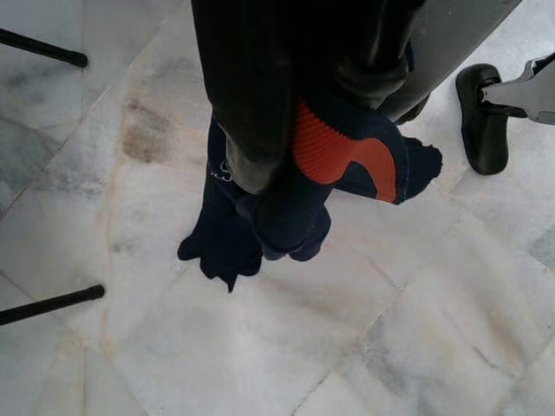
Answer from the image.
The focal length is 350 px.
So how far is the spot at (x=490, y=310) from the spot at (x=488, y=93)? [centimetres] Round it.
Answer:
37
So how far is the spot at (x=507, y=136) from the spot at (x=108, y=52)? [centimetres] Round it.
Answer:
72
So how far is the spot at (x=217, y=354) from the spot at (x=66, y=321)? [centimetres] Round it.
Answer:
28
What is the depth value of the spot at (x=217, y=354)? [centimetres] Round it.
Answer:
62
